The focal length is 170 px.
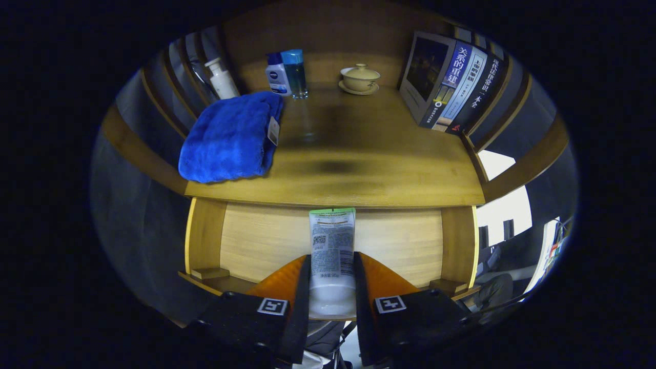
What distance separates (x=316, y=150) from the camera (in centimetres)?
26.4

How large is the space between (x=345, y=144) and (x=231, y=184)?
0.672ft

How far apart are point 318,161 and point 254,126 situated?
0.118m

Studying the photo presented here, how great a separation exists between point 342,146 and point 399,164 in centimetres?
9.8

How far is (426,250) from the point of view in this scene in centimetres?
29.6

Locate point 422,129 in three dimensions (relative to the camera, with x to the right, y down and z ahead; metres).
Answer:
(0.179, -0.140, 0.278)

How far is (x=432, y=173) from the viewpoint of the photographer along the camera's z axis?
9.42 inches

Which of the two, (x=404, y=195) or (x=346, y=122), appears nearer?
(x=404, y=195)

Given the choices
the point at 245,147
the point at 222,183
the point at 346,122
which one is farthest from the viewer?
the point at 346,122

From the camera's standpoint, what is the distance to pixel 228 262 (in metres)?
0.285

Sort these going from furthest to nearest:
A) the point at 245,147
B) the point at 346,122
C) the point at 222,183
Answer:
1. the point at 346,122
2. the point at 222,183
3. the point at 245,147

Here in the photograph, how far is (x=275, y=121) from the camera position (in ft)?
0.853

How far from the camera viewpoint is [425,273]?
0.273 meters

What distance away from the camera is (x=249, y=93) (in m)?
0.366

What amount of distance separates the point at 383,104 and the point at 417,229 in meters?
0.321

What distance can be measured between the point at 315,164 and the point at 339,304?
0.215 meters

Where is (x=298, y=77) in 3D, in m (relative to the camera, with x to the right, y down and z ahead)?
(-0.069, -0.268, 0.261)

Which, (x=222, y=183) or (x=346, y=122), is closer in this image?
(x=222, y=183)

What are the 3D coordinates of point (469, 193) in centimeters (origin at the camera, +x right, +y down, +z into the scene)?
(23.9, 0.5, 22.2)

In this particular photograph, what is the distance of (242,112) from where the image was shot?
23.0cm

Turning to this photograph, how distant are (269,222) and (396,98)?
1.424 ft

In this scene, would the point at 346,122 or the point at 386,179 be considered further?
the point at 346,122

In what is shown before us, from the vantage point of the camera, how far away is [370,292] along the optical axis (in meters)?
0.080
